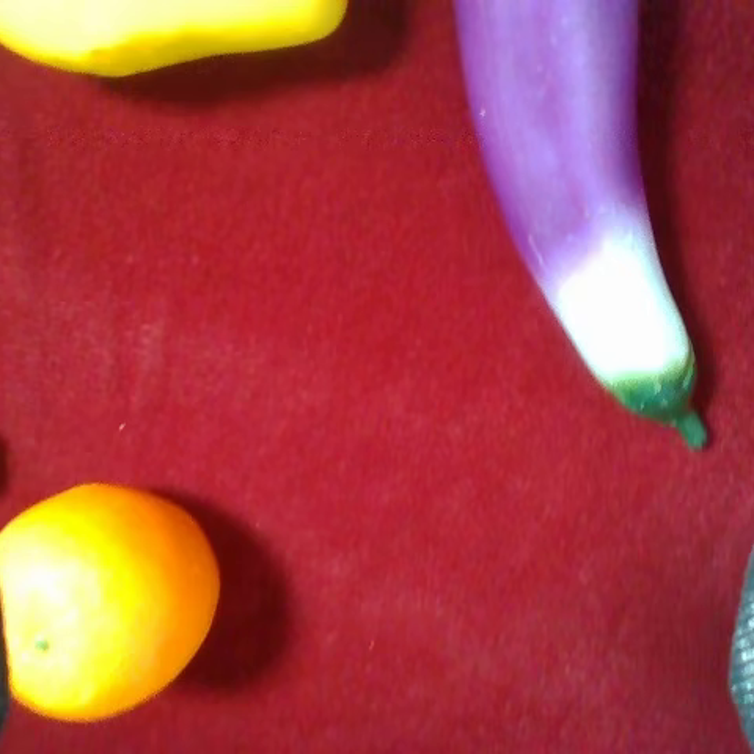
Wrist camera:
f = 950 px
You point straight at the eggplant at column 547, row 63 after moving 5.7 cm to the right and 5.2 cm up.
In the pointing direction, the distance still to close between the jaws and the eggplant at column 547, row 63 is 16.5 cm.
